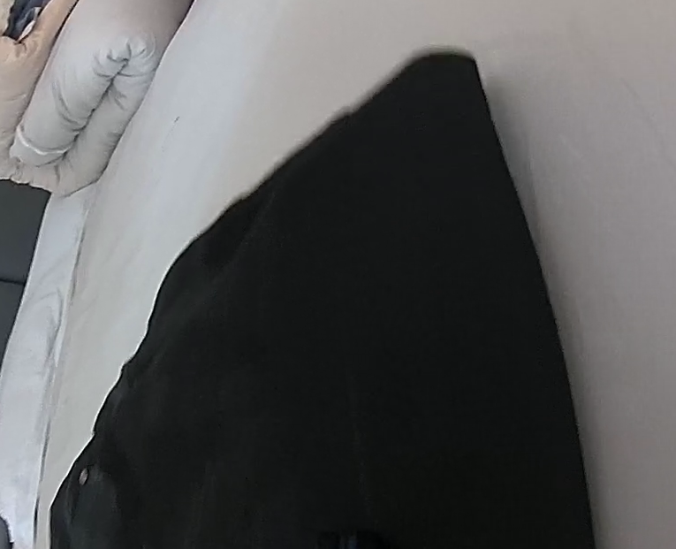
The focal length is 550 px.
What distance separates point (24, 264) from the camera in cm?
167.5

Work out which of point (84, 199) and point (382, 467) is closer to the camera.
point (382, 467)

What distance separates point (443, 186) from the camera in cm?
13.0

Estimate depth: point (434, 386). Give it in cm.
11.1

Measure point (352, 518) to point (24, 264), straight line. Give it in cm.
190.6

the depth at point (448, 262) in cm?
12.1

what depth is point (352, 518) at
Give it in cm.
11.2

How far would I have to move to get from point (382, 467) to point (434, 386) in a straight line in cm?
2.1

